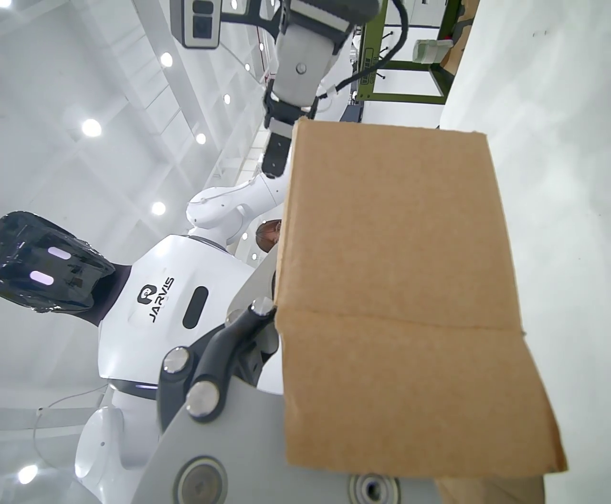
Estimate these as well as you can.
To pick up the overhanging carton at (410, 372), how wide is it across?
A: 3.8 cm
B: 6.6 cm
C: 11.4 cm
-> B
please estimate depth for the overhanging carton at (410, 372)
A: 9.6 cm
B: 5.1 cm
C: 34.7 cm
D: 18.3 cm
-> B
